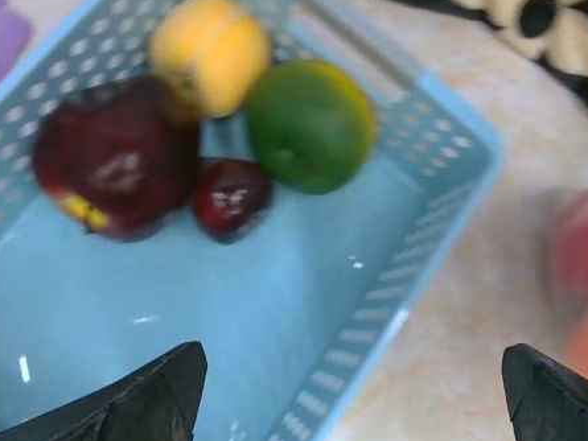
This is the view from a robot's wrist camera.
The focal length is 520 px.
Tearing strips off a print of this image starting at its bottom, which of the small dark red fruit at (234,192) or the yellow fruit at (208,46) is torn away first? the small dark red fruit
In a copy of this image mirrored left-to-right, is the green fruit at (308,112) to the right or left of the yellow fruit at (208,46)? left
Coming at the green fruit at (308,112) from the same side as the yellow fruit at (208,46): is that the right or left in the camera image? left
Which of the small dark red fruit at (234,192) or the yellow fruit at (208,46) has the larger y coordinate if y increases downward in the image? the small dark red fruit
